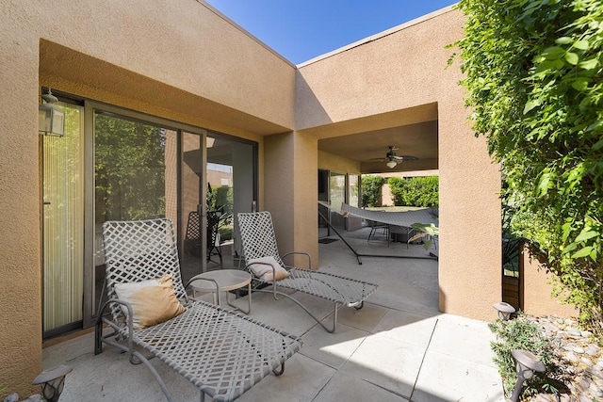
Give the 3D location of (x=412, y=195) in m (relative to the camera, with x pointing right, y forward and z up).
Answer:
(5.69, 12.91, 0.29)

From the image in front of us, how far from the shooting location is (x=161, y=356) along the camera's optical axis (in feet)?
5.88

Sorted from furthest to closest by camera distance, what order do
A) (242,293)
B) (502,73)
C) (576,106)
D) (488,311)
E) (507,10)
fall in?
(242,293)
(488,311)
(502,73)
(507,10)
(576,106)

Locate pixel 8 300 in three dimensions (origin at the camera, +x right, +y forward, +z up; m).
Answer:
(-2.09, 1.78, -0.71)

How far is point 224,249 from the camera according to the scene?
5.03 m

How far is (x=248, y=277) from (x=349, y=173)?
761cm

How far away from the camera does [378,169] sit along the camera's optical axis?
38.0ft

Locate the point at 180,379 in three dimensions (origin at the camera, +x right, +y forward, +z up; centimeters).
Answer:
(-101, 209, -149)

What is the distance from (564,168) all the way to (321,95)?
3.51m

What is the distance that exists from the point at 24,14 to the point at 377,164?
34.1ft

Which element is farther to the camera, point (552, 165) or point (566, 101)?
point (552, 165)

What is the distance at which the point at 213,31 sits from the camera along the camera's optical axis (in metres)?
3.25

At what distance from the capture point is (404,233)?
299 inches

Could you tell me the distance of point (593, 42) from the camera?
954mm

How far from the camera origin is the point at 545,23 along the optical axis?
53.4 inches

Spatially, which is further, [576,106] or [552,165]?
[552,165]

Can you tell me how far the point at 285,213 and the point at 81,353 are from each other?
10.5 feet

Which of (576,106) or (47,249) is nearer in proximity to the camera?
(576,106)

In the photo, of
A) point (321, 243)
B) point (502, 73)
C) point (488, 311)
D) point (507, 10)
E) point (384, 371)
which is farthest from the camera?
point (321, 243)

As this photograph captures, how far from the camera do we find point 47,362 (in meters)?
2.28

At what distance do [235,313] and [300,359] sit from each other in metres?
0.74

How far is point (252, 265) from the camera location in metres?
3.66

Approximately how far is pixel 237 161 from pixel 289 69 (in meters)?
2.01
